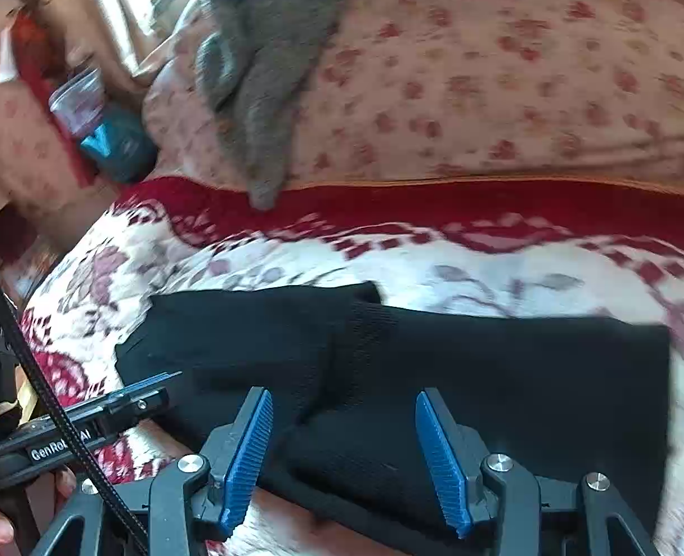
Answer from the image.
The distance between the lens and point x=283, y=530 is 167 mm.
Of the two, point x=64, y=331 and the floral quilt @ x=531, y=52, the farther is point x=64, y=331.
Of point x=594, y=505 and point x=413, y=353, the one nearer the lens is point x=594, y=505.
